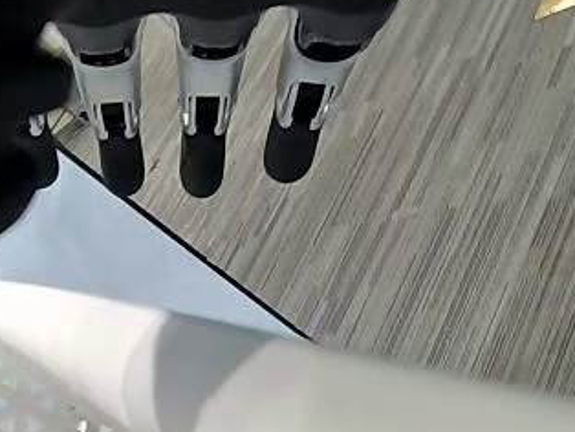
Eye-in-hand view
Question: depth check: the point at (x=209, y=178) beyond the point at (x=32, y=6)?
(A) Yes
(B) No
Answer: A

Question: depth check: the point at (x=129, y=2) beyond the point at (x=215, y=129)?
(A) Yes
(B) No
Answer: B

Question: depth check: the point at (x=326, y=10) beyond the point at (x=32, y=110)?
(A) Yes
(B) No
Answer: A

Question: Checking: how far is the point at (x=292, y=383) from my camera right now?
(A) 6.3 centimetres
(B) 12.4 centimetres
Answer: B

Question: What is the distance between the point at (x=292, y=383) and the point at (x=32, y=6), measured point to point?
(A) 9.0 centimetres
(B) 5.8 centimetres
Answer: A

